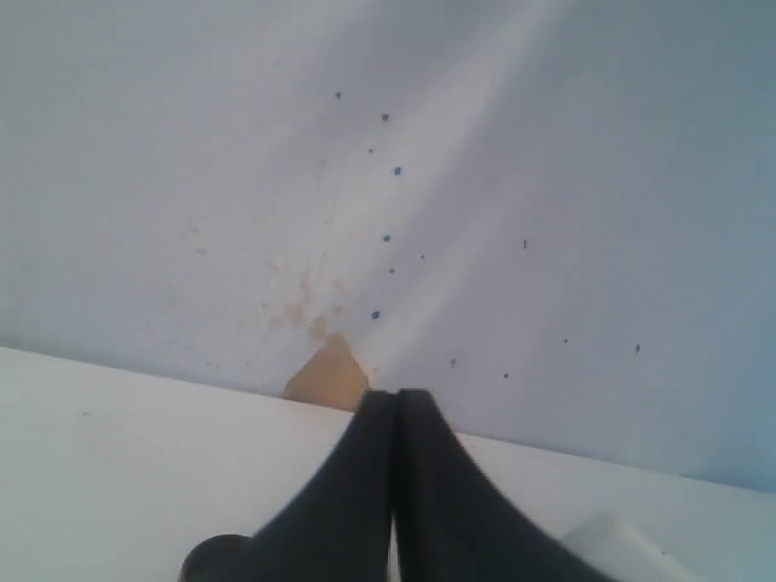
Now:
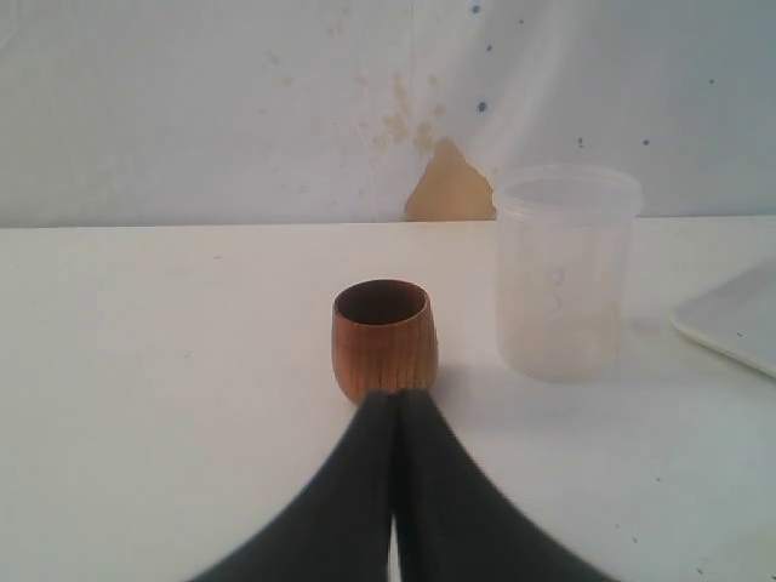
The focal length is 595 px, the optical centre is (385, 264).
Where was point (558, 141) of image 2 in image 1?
[435, 358]
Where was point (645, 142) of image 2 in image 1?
[505, 375]
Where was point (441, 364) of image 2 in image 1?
out of view
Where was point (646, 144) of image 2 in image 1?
[506, 377]
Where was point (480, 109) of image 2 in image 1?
[374, 317]
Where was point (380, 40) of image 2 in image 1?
[297, 241]
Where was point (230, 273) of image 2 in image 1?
[95, 442]
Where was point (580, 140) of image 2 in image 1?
[453, 361]
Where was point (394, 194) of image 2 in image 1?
[280, 370]
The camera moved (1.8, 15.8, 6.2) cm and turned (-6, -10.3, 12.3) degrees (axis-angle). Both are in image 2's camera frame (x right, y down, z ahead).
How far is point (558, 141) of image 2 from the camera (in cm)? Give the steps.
Match in image 1: (435, 358)
Lens distortion: small
Corrected for the turn = (435, 358) rotated by (6, 10.3, -12.3) degrees = (557, 273)
Shift in y = 273 - 141 = 132 px
Pixels from centre = 273 - 264 = 9 px
Depth = (focal length * move down - pixels from centre * move ahead) / shift = (595 * 15.8 - 9 * 6.2) / 132 = (9401 - 55.8) / 132 = 9345.2 / 132 = 70.8 cm
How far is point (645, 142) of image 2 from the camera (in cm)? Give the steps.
Match in image 1: (505, 375)
Lens distortion: small
Corrected for the turn = (505, 375) rotated by (6, 10.3, -12.3) degrees = (635, 275)
Shift in y = 275 - 142 = 133 px
Pixels from centre = 275 - 264 = 11 px
Depth = (focal length * move down - pixels from centre * move ahead) / shift = (595 * 15.8 - 11 * 6.2) / 133 = (9401 - 68.2) / 133 = 9332.8 / 133 = 70.2 cm
